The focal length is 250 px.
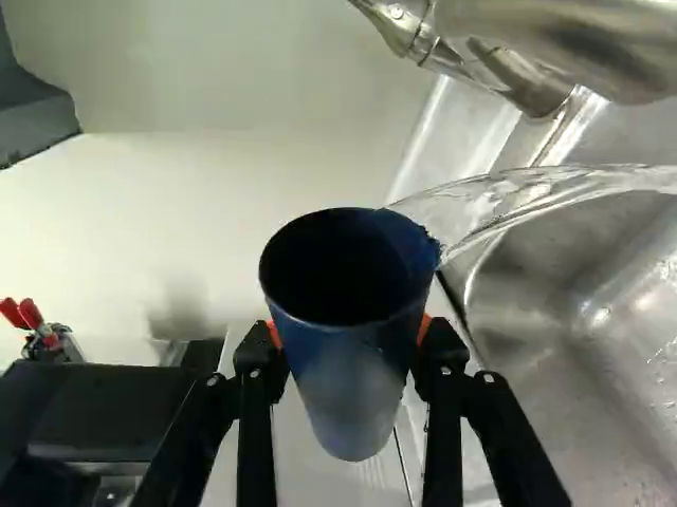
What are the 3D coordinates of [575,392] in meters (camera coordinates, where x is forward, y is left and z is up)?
(0.295, -0.271, -0.154)

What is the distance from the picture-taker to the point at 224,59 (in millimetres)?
289

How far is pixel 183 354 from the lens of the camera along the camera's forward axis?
0.462 metres

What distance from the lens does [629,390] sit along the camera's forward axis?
0.980 ft

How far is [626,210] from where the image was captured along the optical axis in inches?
11.20

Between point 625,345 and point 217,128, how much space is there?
60.9 centimetres

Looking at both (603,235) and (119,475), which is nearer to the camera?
(603,235)

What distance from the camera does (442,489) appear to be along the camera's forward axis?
3.11 inches

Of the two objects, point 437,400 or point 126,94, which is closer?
point 437,400

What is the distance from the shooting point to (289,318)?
0.286ft

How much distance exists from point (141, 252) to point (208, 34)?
1.179ft

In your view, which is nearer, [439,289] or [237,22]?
[237,22]

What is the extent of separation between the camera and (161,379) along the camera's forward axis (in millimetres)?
405

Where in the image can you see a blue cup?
(358, 370)

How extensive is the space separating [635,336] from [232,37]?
0.609 m

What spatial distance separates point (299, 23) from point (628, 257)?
493 mm

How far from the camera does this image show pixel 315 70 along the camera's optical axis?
0.305 metres

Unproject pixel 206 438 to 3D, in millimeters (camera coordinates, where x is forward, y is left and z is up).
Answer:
(106, 60, -74)
